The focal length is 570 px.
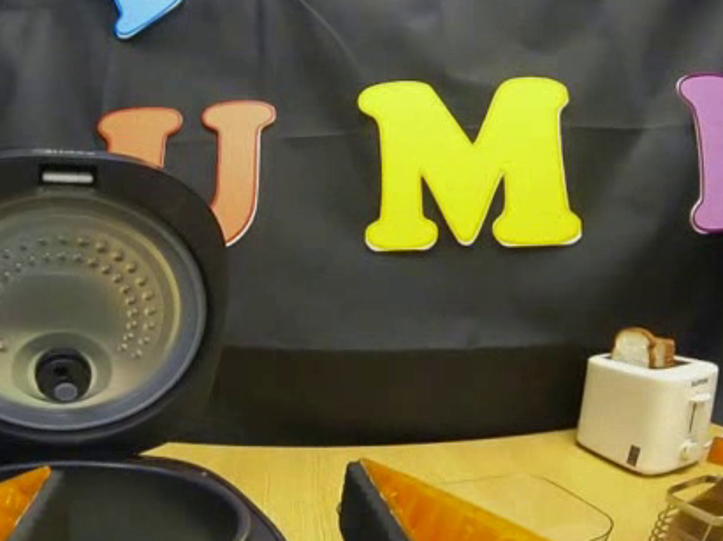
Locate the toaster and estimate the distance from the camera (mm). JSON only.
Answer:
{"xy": [648, 411], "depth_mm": 660}

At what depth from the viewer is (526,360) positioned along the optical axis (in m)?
0.838

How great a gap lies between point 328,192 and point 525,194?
0.301 m

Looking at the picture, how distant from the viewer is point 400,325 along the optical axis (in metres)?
0.830

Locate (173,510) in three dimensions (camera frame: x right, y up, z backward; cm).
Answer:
(-12.2, -19.7, -34.8)

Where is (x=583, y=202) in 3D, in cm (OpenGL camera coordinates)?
(34.4, 10.9, -80.8)

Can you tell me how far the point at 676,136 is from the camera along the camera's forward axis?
788mm

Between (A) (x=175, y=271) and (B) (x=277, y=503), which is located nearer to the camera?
(A) (x=175, y=271)

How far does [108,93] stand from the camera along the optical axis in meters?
0.896

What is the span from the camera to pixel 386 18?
84.5 centimetres

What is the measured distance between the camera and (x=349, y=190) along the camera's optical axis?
2.755ft

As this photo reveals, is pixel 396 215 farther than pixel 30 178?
Yes

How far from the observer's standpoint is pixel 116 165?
281mm

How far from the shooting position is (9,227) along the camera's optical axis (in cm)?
27.2

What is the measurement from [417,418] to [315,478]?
0.220m

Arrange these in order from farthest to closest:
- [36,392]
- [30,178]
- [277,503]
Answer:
[277,503], [36,392], [30,178]

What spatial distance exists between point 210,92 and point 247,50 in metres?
0.108

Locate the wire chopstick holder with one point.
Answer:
(706, 520)

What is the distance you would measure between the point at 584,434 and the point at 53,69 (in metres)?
1.190
